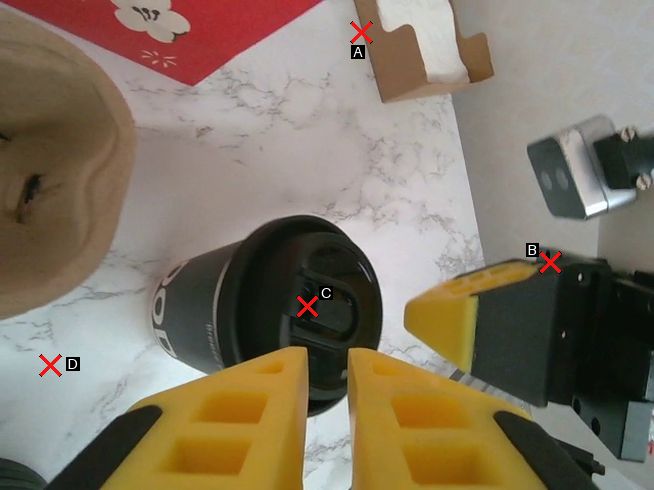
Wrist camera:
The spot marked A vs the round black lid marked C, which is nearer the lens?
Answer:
The round black lid marked C, by the look of it.
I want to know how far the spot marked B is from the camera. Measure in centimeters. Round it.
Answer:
The camera is 18 centimeters from the spot marked B.
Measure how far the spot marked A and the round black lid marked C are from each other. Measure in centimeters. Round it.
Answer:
37 centimeters
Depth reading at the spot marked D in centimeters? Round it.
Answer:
That's 20 centimeters.
